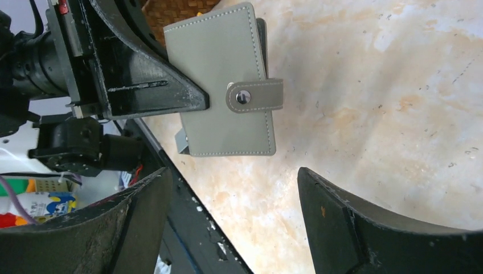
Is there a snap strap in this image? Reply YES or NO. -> YES
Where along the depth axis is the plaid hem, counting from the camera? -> not visible
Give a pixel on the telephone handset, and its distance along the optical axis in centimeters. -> telephone handset not found
